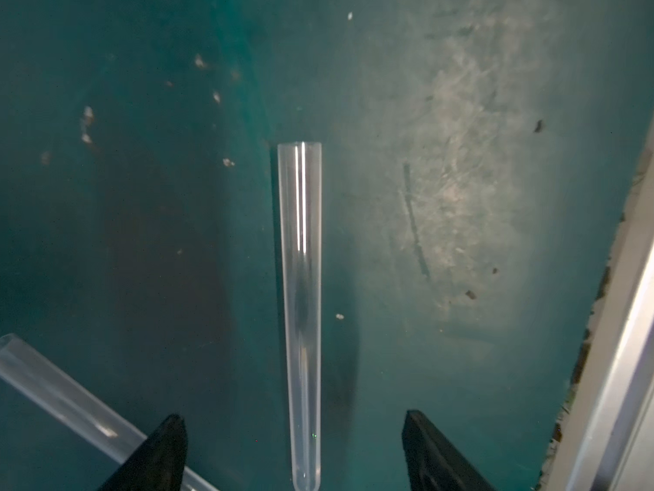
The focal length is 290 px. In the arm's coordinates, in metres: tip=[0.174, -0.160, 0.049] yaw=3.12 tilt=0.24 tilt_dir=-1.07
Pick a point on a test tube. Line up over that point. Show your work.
Test tube: at (300, 157)
Spot straight below the gripper: (303, 353)
Gap right in the image ~ -0.001 m
Gap up in the image ~ 0.077 m
Image right, in the arm's axes = (cos(yaw), sin(yaw)) = (cos(3.12), sin(3.12)) = (-1.000, 0.022)
Image up, in the arm's axes = (-sin(yaw), cos(yaw)) = (-0.022, -1.000)
Move = gap right * image right + gap up * image up = -0.001 * (-1.000, 0.022) + 0.077 * (-0.022, -1.000) = (-0.001, -0.077) m
New position = tip + move = (0.174, -0.160) + (-0.001, -0.077) = (0.173, -0.237) m
Length of the move = sqrt((-0.001)**2 + (-0.077)**2) = 0.077 m
Lined up before the move (within 0.02 m)? 0.077 >= 0.02, so no
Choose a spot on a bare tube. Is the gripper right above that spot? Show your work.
Bare tube: at (11, 357)
Spot straight below the gripper: (303, 353)
Gap right in the image ~ -0.146 m
Gap up in the image ~ -0.010 m
Image right, in the arm's axes = (cos(yaw), sin(yaw)) = (cos(3.12), sin(3.12)) = (-1.000, 0.022)
Image up, in the arm's axes = (-sin(yaw), cos(yaw)) = (-0.022, -1.000)
Move = gap right * image right + gap up * image up = -0.146 * (-1.000, 0.022) + (-0.010) * (-0.022, -1.000) = (0.146, 0.007) m
New position = tip + move = (0.174, -0.160) + (0.146, 0.007) = (0.320, -0.153) m
Length of the move = sqrt(0.146**2 + 0.007**2) = 0.146 m
Lined up (within 0.02 m)? 0.146 >= 0.02, so no
